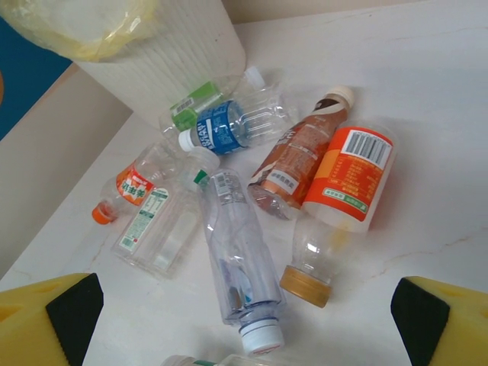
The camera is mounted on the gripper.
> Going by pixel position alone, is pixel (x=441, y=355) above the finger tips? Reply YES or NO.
NO
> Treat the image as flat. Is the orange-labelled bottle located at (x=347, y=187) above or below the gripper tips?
above
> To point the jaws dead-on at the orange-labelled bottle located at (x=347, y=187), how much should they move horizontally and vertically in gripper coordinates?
0.080 m right; 0.037 m down
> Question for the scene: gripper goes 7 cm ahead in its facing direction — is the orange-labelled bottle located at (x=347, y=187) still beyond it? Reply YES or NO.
YES
